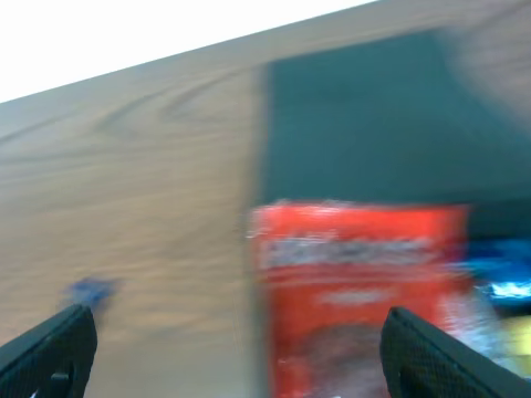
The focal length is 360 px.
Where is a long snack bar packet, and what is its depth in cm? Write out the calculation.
Position in the image: (354, 260)
Opposite edges: (267, 300), (455, 300)
Size in pixels = 455 − 267 = 188 px
True size ≈ 10.2 cm
Distance from the camera = focal length × true size ÷ size in pixels = 360 × 10.2 ÷ 188 = 19.5 cm
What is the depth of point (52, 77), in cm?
51.4
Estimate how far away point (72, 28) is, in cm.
46.3
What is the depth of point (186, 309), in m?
0.300
